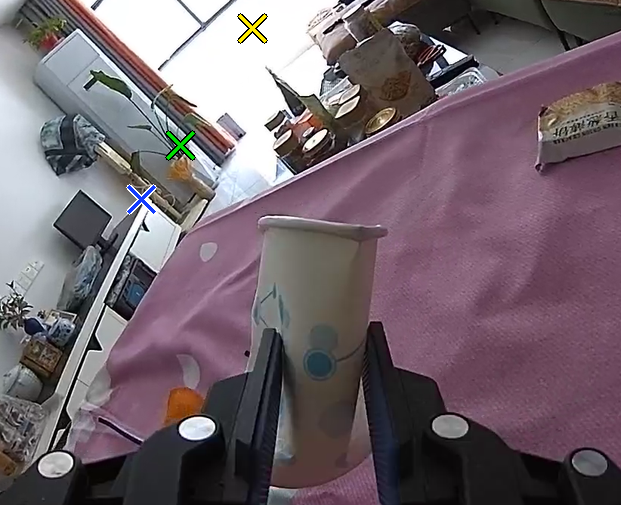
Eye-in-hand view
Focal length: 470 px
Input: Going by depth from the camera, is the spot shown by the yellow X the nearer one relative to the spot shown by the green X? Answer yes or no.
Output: No.
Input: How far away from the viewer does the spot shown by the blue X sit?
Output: 10.6 ft.
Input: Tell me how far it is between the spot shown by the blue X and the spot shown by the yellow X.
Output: 7.5 ft.
